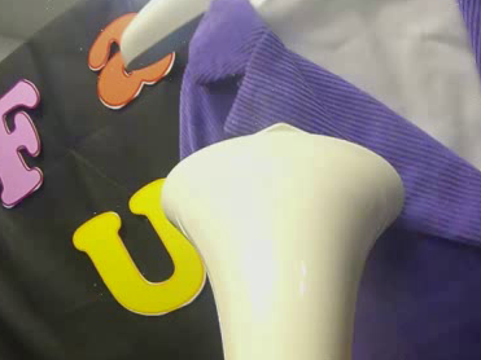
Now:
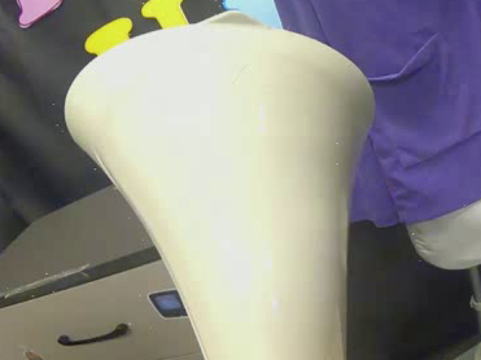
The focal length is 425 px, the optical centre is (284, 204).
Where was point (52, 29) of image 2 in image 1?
[36, 214]
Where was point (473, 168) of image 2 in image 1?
out of view
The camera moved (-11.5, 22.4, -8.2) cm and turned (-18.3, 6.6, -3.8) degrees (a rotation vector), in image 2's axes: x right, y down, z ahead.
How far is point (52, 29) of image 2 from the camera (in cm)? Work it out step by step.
In image 1: (36, 214)
Lens distortion: too large to triangulate
Estimated depth ~ 88.2 cm
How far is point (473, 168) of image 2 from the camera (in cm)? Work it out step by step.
In image 1: out of view, so can't triangulate
Estimated depth ~ 39.9 cm
